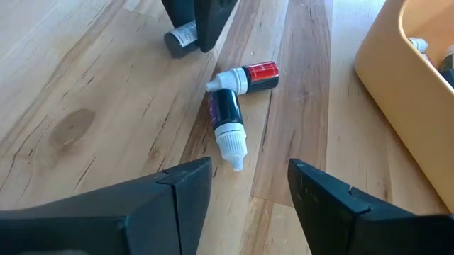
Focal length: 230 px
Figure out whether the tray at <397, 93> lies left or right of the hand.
Right.
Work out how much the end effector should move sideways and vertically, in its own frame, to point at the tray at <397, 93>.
Right 9.7 cm, up 2.5 cm.
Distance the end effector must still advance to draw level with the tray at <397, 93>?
5.1 cm.
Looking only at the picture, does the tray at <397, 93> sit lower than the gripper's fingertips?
No.
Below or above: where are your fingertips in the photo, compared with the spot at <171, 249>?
Above.
